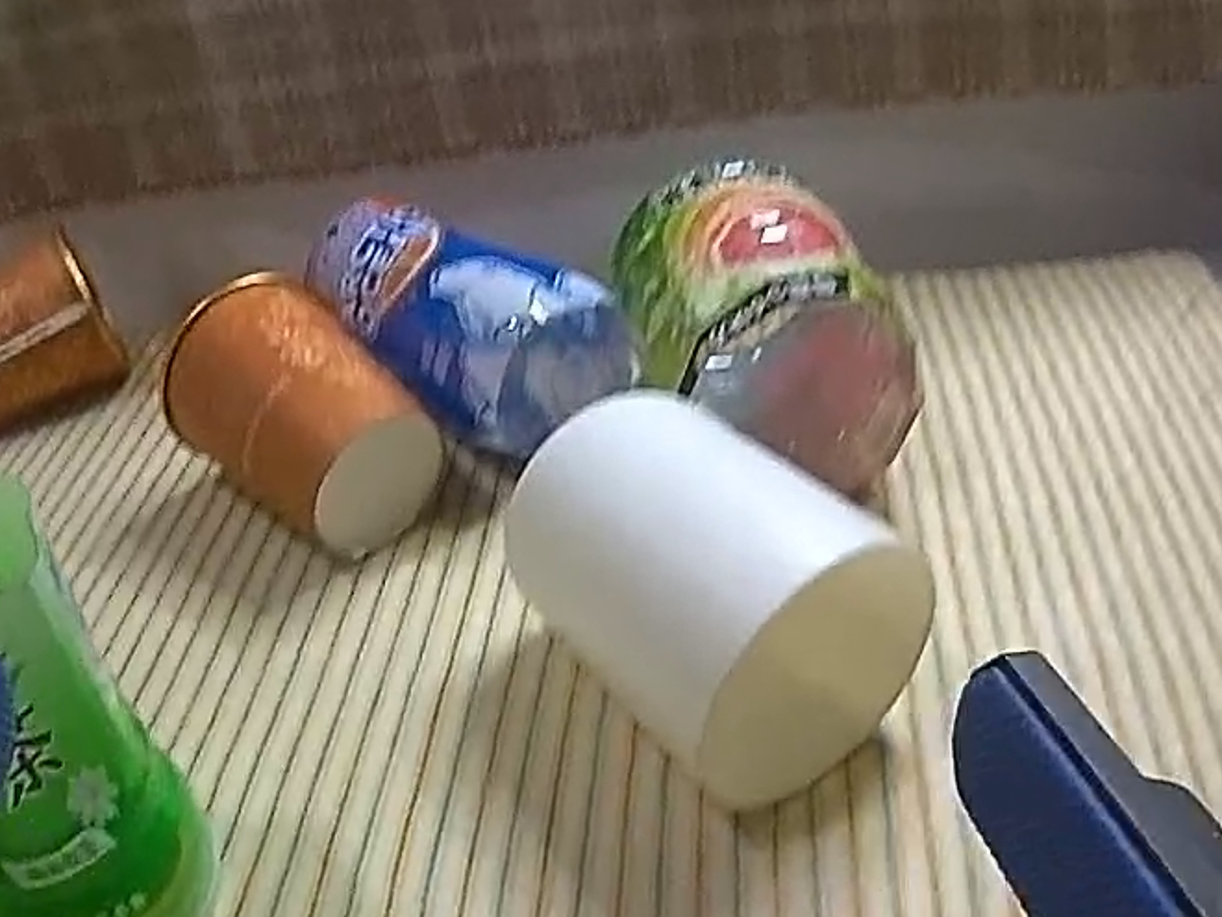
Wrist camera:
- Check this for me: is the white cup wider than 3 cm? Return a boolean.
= true
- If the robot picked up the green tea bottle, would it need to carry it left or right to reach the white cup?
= right
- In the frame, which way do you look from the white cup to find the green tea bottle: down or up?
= down
